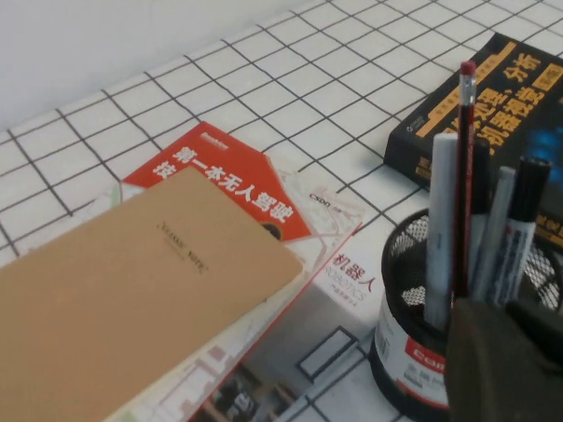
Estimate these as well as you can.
For this image, determine the depth of the spot at (299, 386).

~14.2 in

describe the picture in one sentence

A brown notebook lies on books with Chinese text on a white surface with a dark grid, next to a black mesh cup of pens and a black book with orange lettering.

Tell me how far into the scene the spot at (350, 280) sits, measured from the camera.

~16.4 in

Let me know the depth of the pencil near (465, 156).

~10.1 in

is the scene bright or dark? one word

Bright

Give me the range from the camera to the holder near (413, 348).

~11.8 in

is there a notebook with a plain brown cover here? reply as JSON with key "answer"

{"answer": "yes"}

